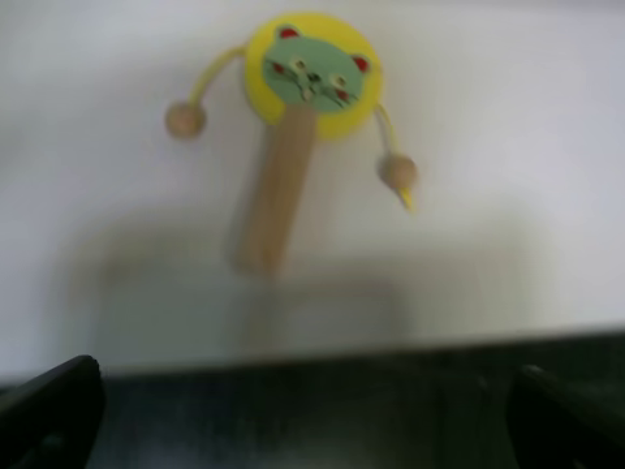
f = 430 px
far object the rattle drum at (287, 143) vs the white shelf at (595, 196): the white shelf
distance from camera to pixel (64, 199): 13 cm
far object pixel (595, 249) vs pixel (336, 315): pixel (595, 249)
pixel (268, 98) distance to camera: 15 cm
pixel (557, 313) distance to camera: 15 cm
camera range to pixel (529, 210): 16 cm
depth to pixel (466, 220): 15 cm
